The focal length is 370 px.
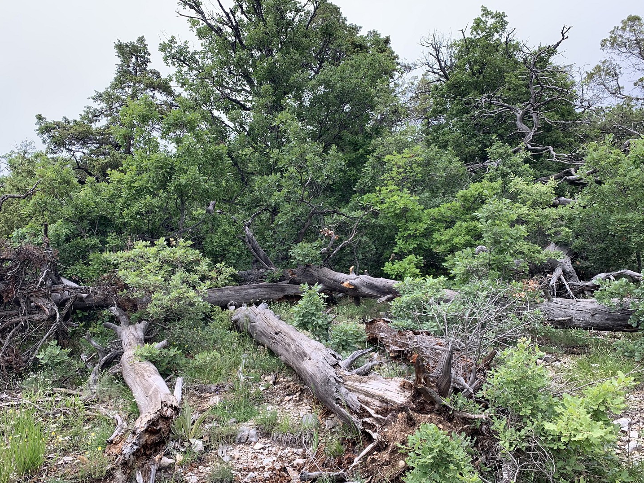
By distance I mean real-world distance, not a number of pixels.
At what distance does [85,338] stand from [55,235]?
2883 millimetres

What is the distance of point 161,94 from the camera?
1673cm

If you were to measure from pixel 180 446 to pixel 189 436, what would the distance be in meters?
0.10

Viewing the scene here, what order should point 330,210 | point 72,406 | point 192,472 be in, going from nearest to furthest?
1. point 192,472
2. point 72,406
3. point 330,210

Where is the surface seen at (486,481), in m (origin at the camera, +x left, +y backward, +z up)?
(-1.00, -2.31, -1.46)

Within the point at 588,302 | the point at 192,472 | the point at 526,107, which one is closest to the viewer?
the point at 192,472

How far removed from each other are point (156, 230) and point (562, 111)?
13219mm

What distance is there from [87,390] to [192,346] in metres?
1.35

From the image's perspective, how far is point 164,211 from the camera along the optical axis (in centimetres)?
769

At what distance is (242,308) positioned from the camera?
6.25 metres

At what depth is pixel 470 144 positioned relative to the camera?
40.5 ft

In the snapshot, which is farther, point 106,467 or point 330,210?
point 330,210

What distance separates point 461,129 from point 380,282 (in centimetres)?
785

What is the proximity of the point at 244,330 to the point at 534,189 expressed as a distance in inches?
222

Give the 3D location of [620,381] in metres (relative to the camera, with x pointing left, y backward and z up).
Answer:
(-1.78, -2.30, -0.84)

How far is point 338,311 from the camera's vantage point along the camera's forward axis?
7562 mm

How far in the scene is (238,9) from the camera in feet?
40.7

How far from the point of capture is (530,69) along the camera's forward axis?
1104cm

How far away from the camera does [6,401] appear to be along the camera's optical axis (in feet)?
12.9

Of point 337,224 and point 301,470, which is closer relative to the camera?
point 301,470

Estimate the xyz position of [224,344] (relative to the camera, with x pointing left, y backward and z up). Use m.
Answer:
(1.43, -5.38, -1.50)

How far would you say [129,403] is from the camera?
3844 mm

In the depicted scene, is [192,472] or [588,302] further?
[588,302]
